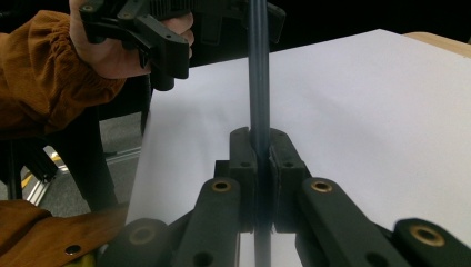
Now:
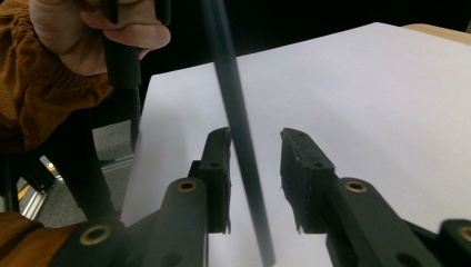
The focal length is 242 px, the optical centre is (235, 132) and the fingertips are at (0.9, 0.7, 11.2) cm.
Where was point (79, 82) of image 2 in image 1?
[102, 84]
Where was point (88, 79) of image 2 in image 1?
[109, 81]
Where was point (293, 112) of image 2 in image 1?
[294, 116]
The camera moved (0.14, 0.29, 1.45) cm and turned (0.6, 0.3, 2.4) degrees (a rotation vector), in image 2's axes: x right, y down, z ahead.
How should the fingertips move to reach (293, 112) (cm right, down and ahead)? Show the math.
Same point in image 1: (294, 116)
Lens distortion: small
With the camera's turn undone = (294, 116) rotated by (-0.6, -0.3, -2.4) degrees = (292, 116)
Shift in y = 116 - 112 = 4 px, too small to triangulate
Depth by eye ≈ 30.0 cm
Right of the camera = (x - centre x) × depth / focal length = (293 - 235) × 30.0 / 242 = 7.2 cm
Down from the camera = (y - centre y) × depth / focal length = (112 - 132) × 30.0 / 242 = -2.5 cm
Offset = (right, down, depth) - fingertips = (7.2, -2.5, 30.0) - (0.9, 0.7, 11.2) = (6.3, -3.2, 18.8) cm
Between the fingers? no
